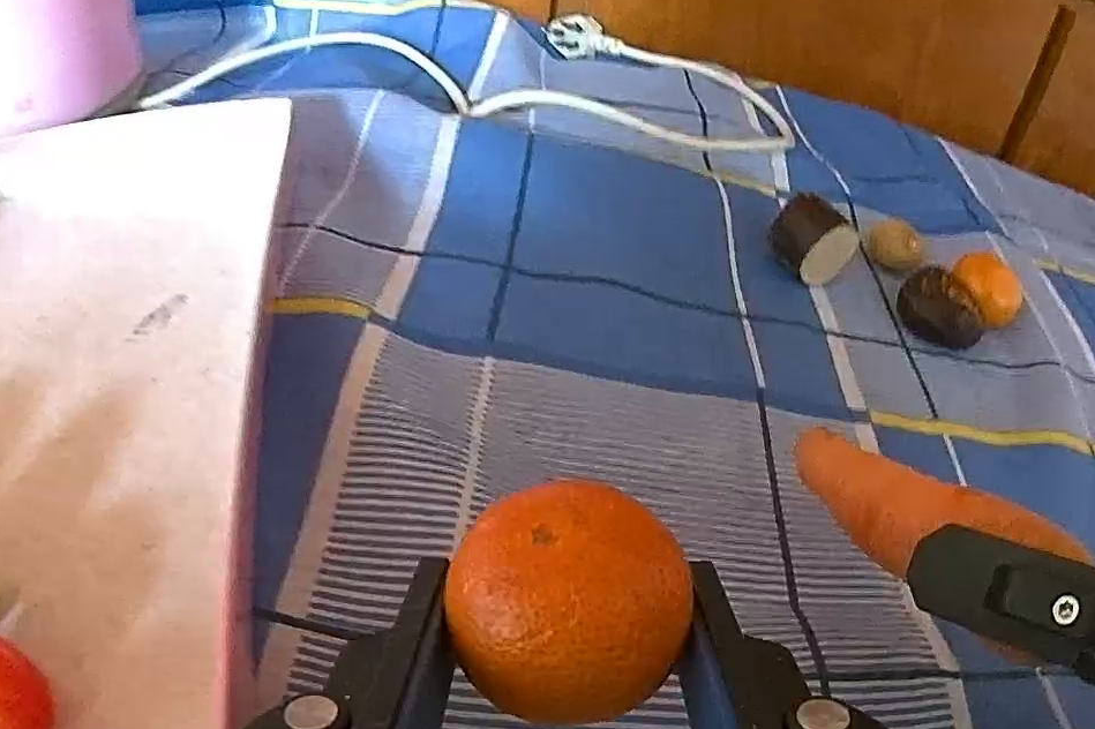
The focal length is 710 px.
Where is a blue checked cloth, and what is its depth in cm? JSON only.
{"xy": [508, 303], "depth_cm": 24.8}
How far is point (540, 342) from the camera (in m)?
0.237
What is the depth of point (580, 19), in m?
0.429
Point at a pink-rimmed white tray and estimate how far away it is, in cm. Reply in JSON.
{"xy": [34, 366], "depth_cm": 18.8}
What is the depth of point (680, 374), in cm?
23.9
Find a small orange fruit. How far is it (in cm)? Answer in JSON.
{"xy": [565, 585], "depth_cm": 9.3}
